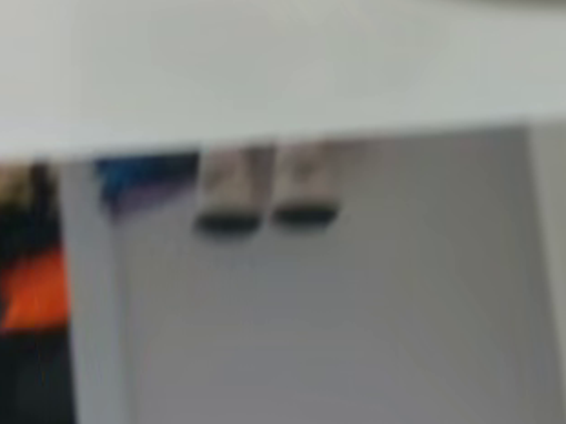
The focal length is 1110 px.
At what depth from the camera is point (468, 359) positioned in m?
1.568

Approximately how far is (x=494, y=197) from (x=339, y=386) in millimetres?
352

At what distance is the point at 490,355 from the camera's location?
1564mm

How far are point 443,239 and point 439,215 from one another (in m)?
0.035

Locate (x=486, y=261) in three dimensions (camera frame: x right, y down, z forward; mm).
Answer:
(291, 70, 1577)

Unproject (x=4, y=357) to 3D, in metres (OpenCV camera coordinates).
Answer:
(-0.698, 0.370, 2.905)

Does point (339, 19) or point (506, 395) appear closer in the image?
point (339, 19)

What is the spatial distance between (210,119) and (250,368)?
1048mm

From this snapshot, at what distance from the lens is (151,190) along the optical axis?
1.646m

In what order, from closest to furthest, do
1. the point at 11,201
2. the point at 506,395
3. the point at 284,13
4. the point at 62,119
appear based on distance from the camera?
the point at 284,13 < the point at 62,119 < the point at 506,395 < the point at 11,201

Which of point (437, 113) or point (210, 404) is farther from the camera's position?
point (210, 404)

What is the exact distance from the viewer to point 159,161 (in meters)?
1.647

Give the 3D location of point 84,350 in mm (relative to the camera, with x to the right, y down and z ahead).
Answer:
(-285, 201, 1648)

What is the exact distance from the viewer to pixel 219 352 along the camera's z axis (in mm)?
1619

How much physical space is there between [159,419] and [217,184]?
1.144 ft

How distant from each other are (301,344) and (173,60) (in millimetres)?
1143

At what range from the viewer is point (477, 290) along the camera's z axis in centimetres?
157.5

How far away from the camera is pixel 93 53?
1.551 ft

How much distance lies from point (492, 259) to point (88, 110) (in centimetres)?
109.2

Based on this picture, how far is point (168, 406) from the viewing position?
162.3cm

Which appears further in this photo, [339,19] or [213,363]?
[213,363]

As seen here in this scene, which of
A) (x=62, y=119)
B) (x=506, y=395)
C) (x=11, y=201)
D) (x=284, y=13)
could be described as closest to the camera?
(x=284, y=13)

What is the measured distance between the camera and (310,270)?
5.289 feet
